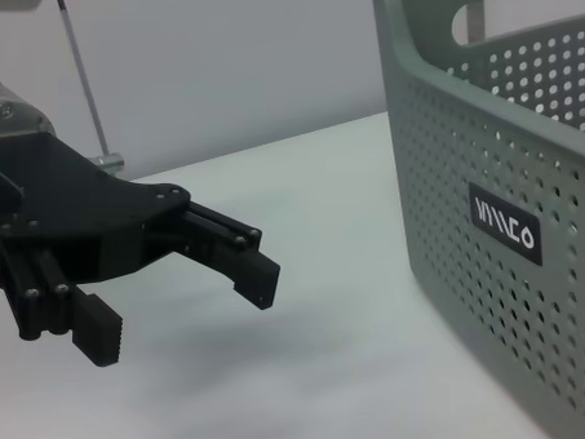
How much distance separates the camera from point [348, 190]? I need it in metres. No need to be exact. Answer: Around 0.64 metres.
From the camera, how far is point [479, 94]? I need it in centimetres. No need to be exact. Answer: 32 centimetres or so.
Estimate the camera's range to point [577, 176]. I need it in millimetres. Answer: Estimated at 281 millimetres.
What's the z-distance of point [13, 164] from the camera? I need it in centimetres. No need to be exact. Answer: 37 centimetres, roughly.
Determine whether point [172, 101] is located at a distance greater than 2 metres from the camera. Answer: no
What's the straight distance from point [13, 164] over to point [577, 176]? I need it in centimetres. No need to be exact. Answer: I'd say 25 centimetres.
